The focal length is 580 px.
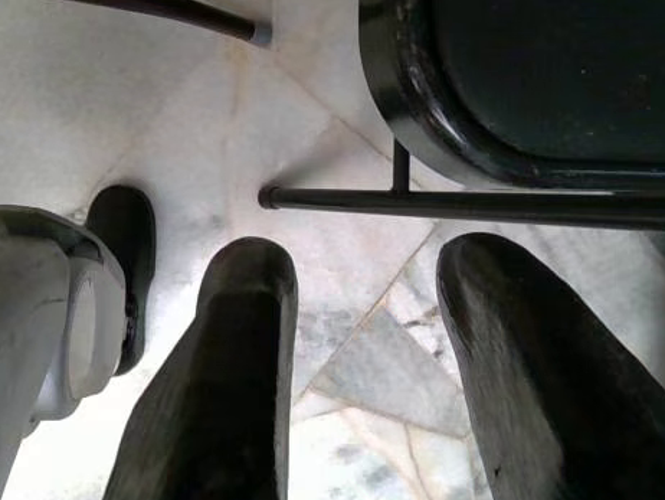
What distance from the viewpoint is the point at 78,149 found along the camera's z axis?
583mm

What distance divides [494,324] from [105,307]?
26.7 cm

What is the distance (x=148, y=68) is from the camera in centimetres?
58.1

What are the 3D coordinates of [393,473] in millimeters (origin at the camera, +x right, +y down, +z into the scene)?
(70, 258, 694)

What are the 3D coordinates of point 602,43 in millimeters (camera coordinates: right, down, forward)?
(100, -77, 217)

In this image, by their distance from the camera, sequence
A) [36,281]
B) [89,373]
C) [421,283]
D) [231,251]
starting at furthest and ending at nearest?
[421,283]
[89,373]
[36,281]
[231,251]

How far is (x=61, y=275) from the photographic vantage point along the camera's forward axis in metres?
0.241

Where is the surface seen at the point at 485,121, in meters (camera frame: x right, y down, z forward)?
(0.058, -0.048, 0.220)

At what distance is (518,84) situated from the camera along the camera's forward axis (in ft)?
0.715

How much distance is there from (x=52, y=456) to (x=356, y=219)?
41.3 cm

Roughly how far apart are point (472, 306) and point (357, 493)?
2.162ft

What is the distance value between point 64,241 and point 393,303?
450mm

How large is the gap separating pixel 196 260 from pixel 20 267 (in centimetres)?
41.1

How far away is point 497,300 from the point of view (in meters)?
0.082

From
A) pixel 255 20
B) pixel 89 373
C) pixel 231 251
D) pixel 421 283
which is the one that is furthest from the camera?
pixel 421 283

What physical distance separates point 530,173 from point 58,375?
214 mm

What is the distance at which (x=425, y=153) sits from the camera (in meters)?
0.256

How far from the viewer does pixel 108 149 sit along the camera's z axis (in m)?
0.589

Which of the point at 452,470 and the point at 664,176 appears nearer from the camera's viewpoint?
the point at 664,176

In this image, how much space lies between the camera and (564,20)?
0.704ft

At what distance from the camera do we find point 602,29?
8.51 inches

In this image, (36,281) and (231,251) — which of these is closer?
(231,251)

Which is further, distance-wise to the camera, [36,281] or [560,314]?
[36,281]
